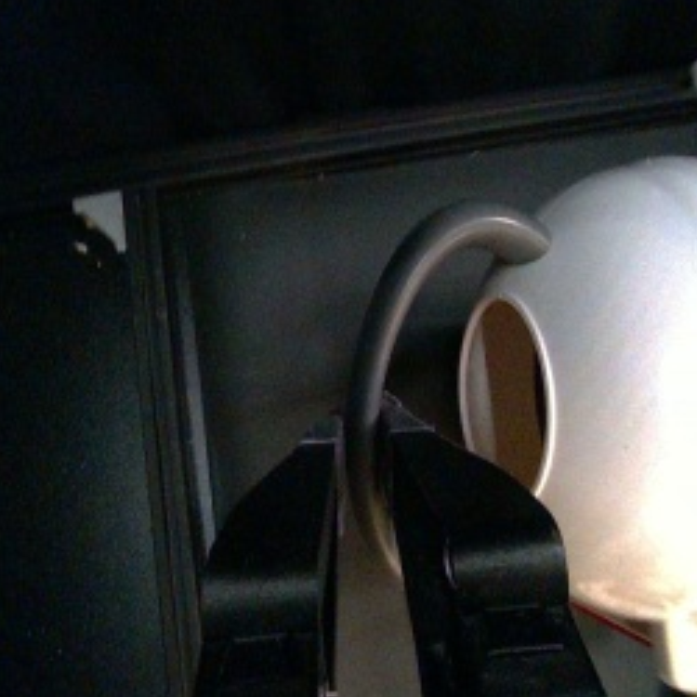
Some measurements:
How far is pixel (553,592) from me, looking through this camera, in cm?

about 7.1cm

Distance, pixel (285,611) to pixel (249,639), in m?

about 0.007m

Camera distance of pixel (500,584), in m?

about 0.071m

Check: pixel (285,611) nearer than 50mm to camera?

nope

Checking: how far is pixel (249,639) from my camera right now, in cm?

about 6.9cm

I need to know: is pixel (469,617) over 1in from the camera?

yep

